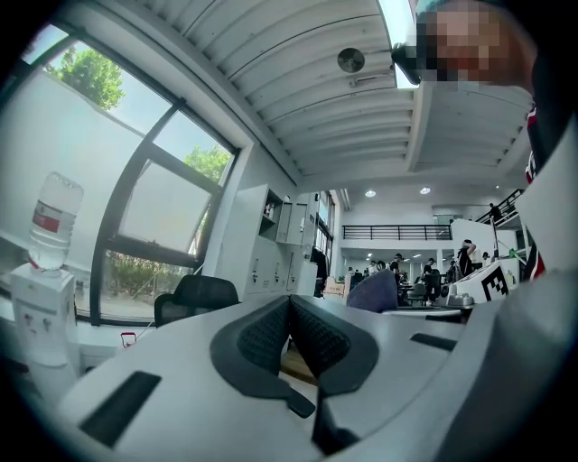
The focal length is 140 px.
Out of the spot at 268,146 and the spot at 293,167, the one further from the camera is the spot at 293,167.
For the spot at 330,108 versus the spot at 165,225, the deeper object is the spot at 330,108.
The picture puts the spot at 271,265 at a depth of 1.25 m.
The spot at 366,118 is at a depth of 1.36 m.
From where the picture was taken, the spot at 316,162 is about 2.39 m away.
The vector from the spot at 271,265 to the spot at 165,225 has a length of 1.21 m.
Between the spot at 293,167 and the spot at 316,162, the distance is 0.44 m.
